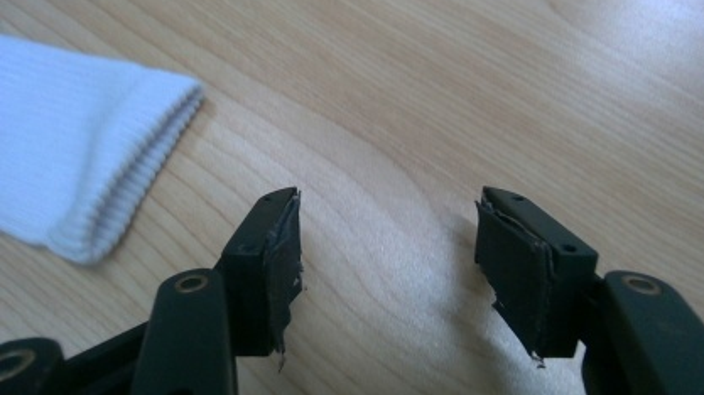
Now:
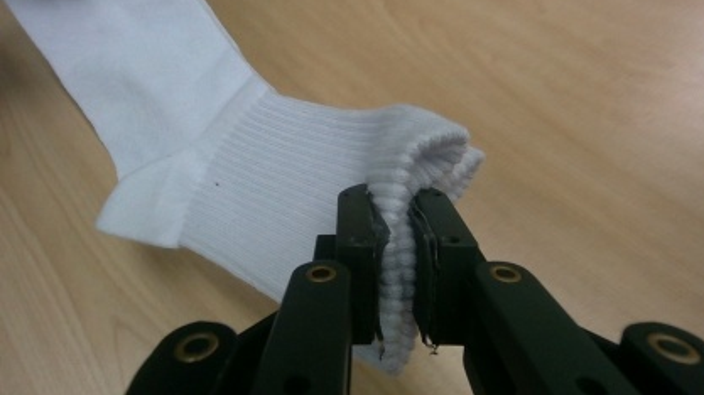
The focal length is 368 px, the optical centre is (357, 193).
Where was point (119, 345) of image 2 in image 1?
out of view
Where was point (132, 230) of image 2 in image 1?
out of view
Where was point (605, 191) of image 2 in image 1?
[437, 27]
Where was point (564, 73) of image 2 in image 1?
out of view
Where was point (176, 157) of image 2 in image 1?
out of view
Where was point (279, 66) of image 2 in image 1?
out of view
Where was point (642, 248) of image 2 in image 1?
[471, 80]
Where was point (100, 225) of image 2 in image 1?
out of view
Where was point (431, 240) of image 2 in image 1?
on the gripper
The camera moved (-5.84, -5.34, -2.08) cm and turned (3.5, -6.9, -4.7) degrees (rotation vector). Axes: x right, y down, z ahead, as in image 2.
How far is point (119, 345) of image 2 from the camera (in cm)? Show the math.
In image 1: out of view, so can't triangulate
Depth ≈ 16.1 cm
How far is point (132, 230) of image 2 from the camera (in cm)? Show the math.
In image 1: out of view, so can't triangulate
Depth ≈ 13.4 cm
